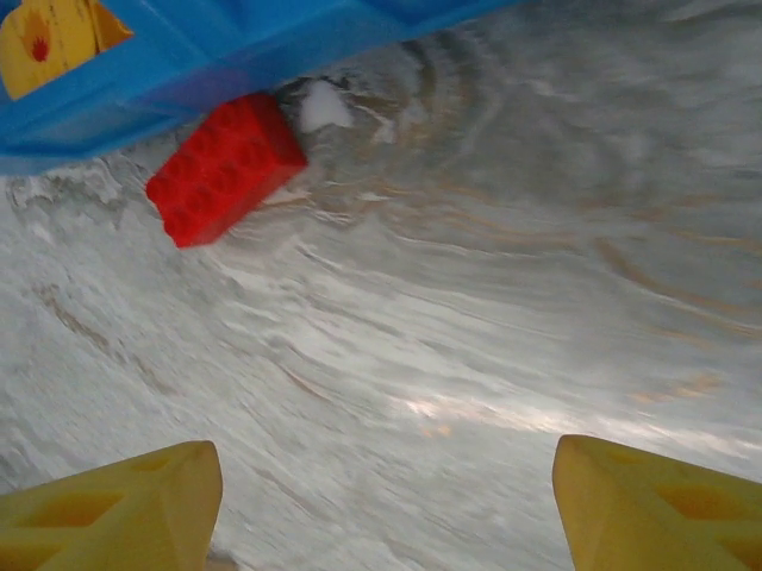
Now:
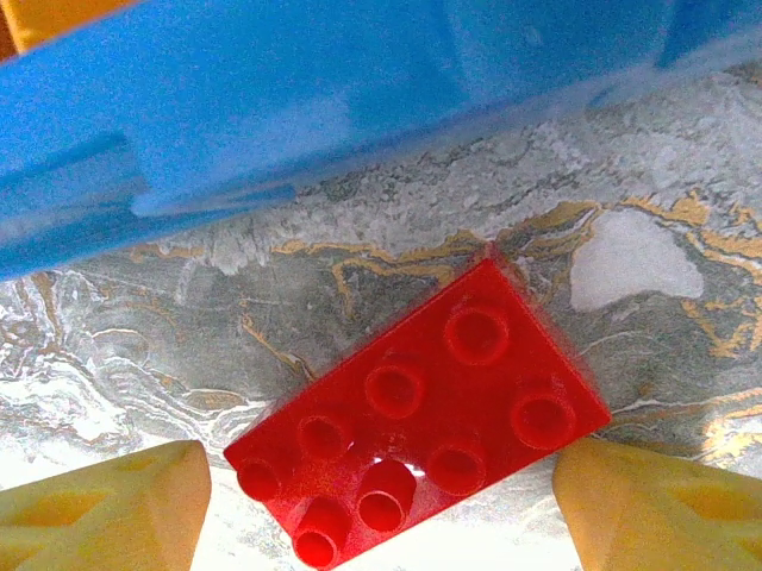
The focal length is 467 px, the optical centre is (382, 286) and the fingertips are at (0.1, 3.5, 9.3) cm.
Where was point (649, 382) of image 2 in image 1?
[331, 171]
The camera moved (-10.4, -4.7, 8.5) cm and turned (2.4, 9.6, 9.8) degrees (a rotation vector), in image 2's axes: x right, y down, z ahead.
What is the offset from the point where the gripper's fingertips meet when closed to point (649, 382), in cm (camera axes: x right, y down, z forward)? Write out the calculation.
Same point in image 1: (331, 171)
Lens distortion: small
Without the rotation = (331, 171) rotated by (-2.4, -9.6, -9.8) degrees = (233, 205)
Parallax in x = 233 - 649 = -416 px
Pixels from centre = 233 - 382 = -149 px
Depth = (focal length * move right - pixels from centre * move ahead) / parallax = (467 * (-10.4) - (-149) * 8.5) / (-416) = (-4856.8 - (-1266.5)) / (-416) = -3590.3 / (-416) = 8.6 cm
Right of the camera = (x - centre x) * depth / focal length = (649 - 382) * 8.6 / 467 = 4.9 cm
Down from the camera = (y - centre y) * depth / focal length = (382 - 286) * 8.6 / 467 = 1.8 cm
From the fingertips = (right, down, depth) - fingertips = (4.9, 1.8, 8.6) - (0.1, 3.5, 9.3) = (4.8, -1.7, -0.7) cm
Would closing now pinch that exact spot? maybe
